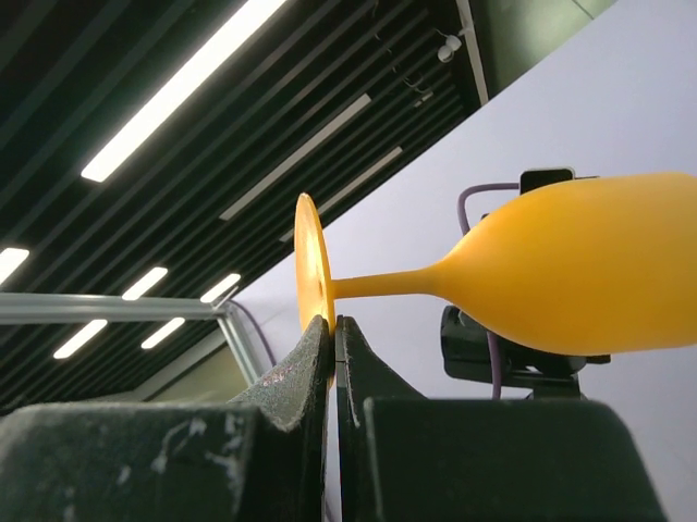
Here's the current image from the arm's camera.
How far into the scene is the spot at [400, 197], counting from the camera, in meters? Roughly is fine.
About 0.8m.
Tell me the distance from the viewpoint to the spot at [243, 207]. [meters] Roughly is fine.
About 2.5m.
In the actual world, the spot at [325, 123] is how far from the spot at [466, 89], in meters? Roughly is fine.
About 1.0m.
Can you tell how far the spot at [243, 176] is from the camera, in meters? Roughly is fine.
About 2.3m.
